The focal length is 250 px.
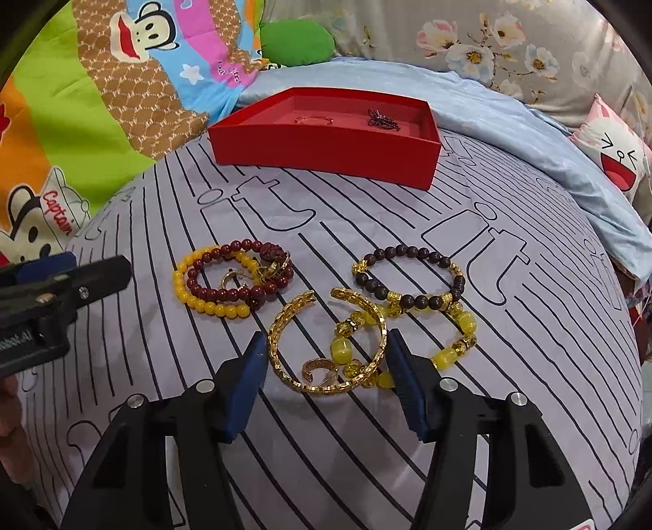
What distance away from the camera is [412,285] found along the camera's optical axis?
0.152 m

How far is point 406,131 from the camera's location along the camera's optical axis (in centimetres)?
32.7

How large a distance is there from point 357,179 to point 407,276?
11.7 centimetres

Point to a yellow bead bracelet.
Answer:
(212,306)

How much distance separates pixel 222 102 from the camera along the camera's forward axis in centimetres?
39.0

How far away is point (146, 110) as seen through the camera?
0.964ft

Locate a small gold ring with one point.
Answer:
(316,365)

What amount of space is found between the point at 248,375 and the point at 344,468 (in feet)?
0.202

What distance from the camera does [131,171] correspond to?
0.279 meters

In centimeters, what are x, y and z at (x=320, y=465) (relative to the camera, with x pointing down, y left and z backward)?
(8.6, 0.3, -9.0)

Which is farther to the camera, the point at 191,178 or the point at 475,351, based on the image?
the point at 191,178

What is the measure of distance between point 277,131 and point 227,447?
24.6 cm

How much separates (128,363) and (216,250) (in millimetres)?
98

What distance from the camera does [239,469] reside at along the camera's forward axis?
8.6 centimetres

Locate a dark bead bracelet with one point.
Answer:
(408, 251)

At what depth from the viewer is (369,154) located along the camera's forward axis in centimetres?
20.5

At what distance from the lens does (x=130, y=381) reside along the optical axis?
0.107 m

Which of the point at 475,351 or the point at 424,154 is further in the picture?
the point at 424,154

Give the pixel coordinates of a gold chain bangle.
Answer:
(294, 310)

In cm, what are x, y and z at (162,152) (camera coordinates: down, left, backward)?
(-20.0, 27.0, -31.4)

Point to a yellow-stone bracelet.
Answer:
(465, 322)

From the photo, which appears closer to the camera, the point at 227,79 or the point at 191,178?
the point at 191,178
